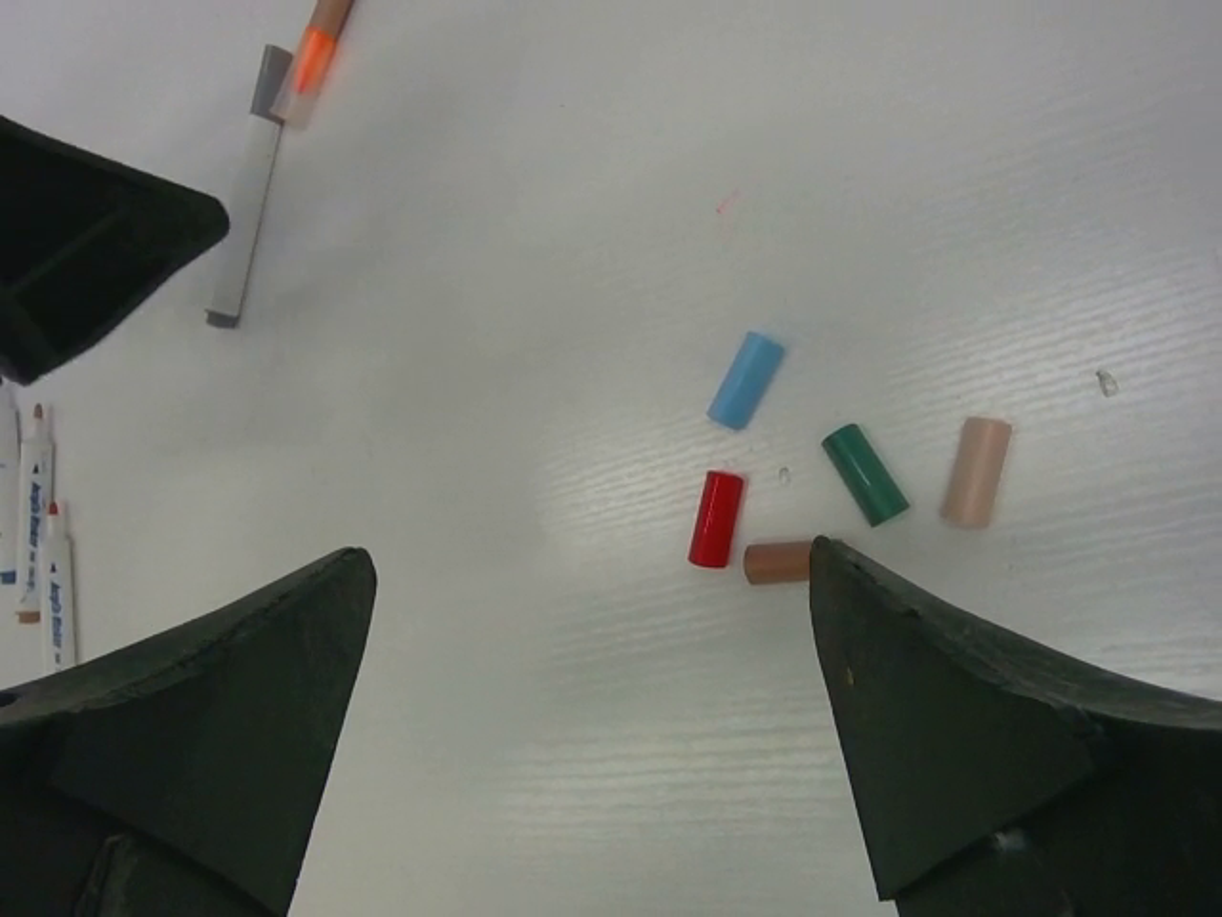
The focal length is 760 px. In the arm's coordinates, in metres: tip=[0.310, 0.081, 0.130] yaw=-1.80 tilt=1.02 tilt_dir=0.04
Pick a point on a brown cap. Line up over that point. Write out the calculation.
Brown cap: at (969, 501)
Spot straight below the gripper: (727, 548)
Offset right in the picture ≈ 0.071 m
Offset up in the picture ≈ 0.012 m
Picture right, in the arm's axes = (cos(yaw), sin(yaw)) = (cos(-1.80), sin(-1.80)) = (-0.227, -0.974)
Picture up, in the arm's axes = (-sin(yaw), cos(yaw)) = (0.974, -0.227)
Move = offset right * picture right + offset up * picture up = 0.071 * (-0.227, -0.974) + 0.012 * (0.974, -0.227) = (-0.004, -0.072) m
New position = tip + move = (0.310, 0.081) + (-0.004, -0.072) = (0.306, 0.009) m
Length of the move = sqrt((-0.004)^2 + (-0.072)^2) = 0.072 m
Lined up already (within 0.02 m)? 0.072 >= 0.02, so no
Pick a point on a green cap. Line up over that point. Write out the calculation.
Green cap: at (867, 478)
Spot straight below the gripper: (727, 548)
Offset right in the picture ≈ 0.044 m
Offset up in the picture ≈ 0.019 m
Picture right, in the arm's axes = (cos(yaw), sin(yaw)) = (cos(-1.80), sin(-1.80)) = (-0.227, -0.974)
Picture up, in the arm's axes = (-sin(yaw), cos(yaw)) = (0.974, -0.227)
Move = offset right * picture right + offset up * picture up = 0.044 * (-0.227, -0.974) + 0.019 * (0.974, -0.227) = (0.009, -0.047) m
New position = tip + move = (0.310, 0.081) + (0.009, -0.047) = (0.319, 0.034) m
Length of the move = sqrt(0.009^2 + (-0.047)^2) = 0.048 m
Lined up already (within 0.02 m)? 0.048 >= 0.02, so no
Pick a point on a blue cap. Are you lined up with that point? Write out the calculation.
Blue cap: at (757, 362)
Spot straight below the gripper: (727, 548)
Offset right in the picture ≈ 0.012 m
Offset up in the picture ≈ 0.057 m
Picture right, in the arm's axes = (cos(yaw), sin(yaw)) = (cos(-1.80), sin(-1.80)) = (-0.227, -0.974)
Picture up, in the arm's axes = (-sin(yaw), cos(yaw)) = (0.974, -0.227)
Move = offset right * picture right + offset up * picture up = 0.012 * (-0.227, -0.974) + 0.057 * (0.974, -0.227) = (0.053, -0.025) m
New position = tip + move = (0.310, 0.081) + (0.053, -0.025) = (0.363, 0.056) m
Length of the move = sqrt(0.053^2 + (-0.025)^2) = 0.059 m
Lined up (within 0.02 m)? 0.059 >= 0.02, so no
